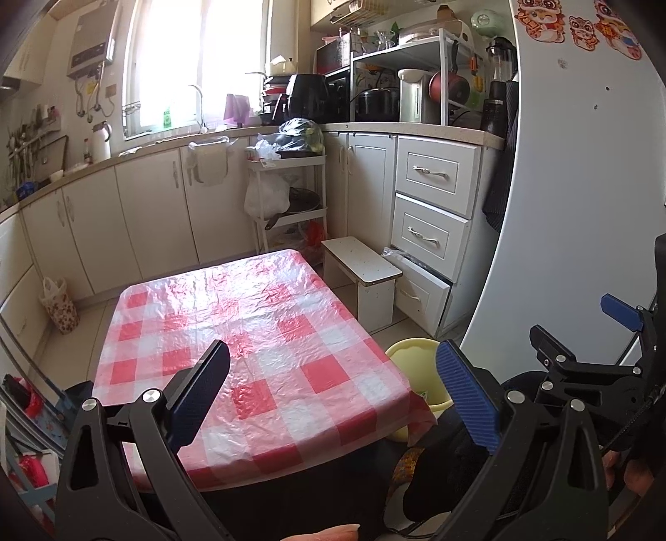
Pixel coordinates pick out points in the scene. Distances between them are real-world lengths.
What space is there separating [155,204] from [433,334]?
141.7cm

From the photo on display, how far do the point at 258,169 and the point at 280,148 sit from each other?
151 mm

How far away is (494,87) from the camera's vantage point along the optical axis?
26.55 inches

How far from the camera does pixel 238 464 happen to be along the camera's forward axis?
22.1cm

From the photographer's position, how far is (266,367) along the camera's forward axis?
1.187 ft

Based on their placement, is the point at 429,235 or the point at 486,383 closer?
the point at 486,383

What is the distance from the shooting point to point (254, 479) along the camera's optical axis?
0.237 meters

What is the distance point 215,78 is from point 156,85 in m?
0.449

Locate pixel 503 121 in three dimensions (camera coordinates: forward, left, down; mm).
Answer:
(697, -663, -573)

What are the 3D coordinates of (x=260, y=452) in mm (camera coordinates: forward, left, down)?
(236, 83, 211)

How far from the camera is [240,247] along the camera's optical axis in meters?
1.395

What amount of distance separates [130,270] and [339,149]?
1303 millimetres

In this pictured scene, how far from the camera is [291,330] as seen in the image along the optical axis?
43.8cm

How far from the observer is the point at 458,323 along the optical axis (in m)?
0.961

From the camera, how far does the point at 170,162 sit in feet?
3.297

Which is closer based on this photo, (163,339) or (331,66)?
(163,339)

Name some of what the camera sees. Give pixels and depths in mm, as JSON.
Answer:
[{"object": "yellow bin", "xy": [410, 352], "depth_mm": 635}, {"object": "red-and-white checked tablecloth", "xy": [250, 333], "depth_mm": 428}, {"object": "white rack", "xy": [301, 217], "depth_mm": 1255}, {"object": "patterned slipper", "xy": [406, 464], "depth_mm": 473}]
